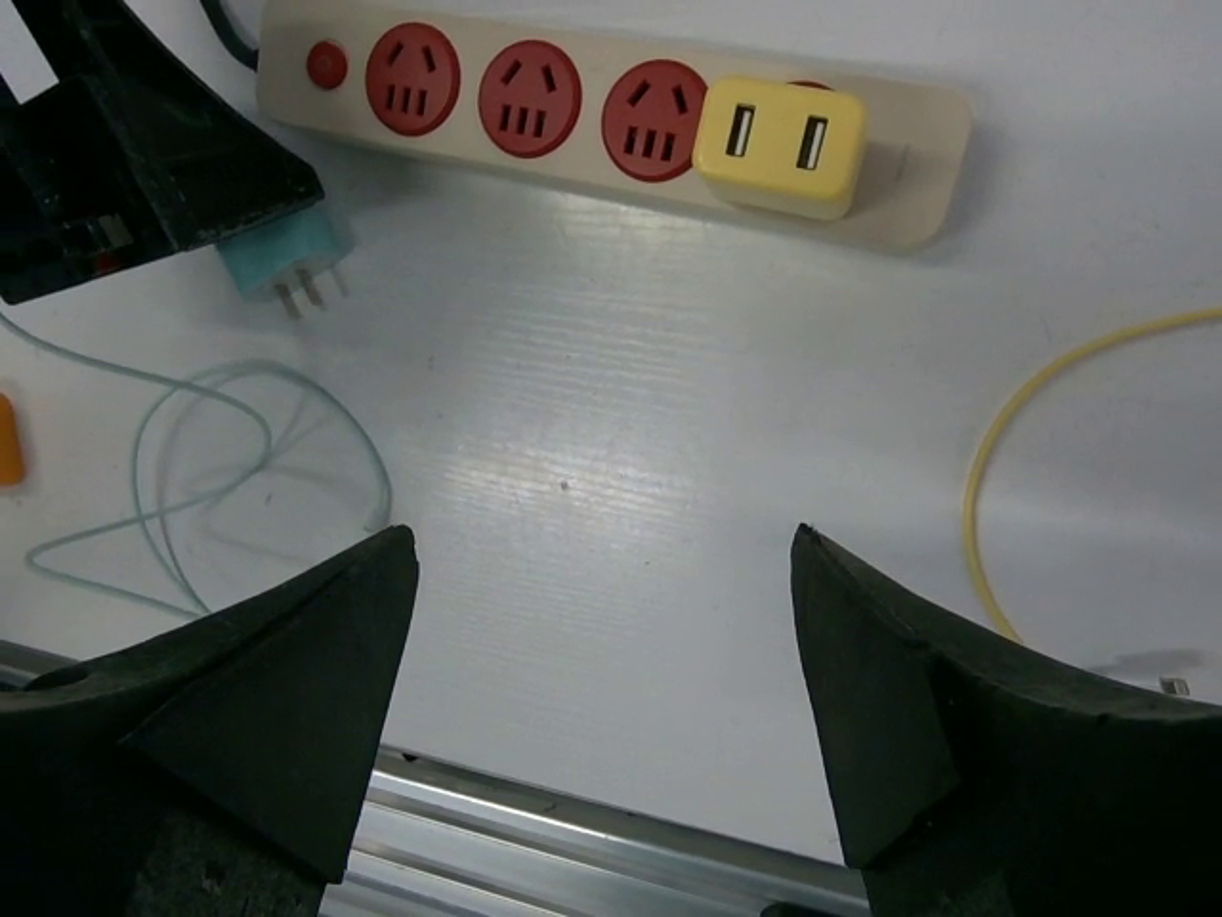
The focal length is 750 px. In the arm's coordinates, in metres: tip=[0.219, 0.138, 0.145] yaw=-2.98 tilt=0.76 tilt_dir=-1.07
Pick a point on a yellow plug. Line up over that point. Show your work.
Yellow plug: at (778, 144)
Where the gripper would land: (728, 445)
Gap right in the picture ≈ 0.025 m
Gap up in the picture ≈ 0.088 m
Picture right, in the arm's axes = (cos(yaw), sin(yaw)) = (cos(-2.98), sin(-2.98)) = (-0.987, -0.161)
Picture up, in the arm's axes = (-sin(yaw), cos(yaw)) = (0.161, -0.987)
Move = gap right × picture right + gap up × picture up = 0.025 × (-0.987, -0.161) + 0.088 × (0.161, -0.987) = (-0.011, -0.091) m
Target = tip + move = (0.219, 0.138) + (-0.011, -0.091) = (0.208, 0.047) m
Distance to move = √((-0.011)² + (-0.091)²) = 0.092 m
Lined up already (within 0.02 m)? 0.092 ≥ 0.02, so no
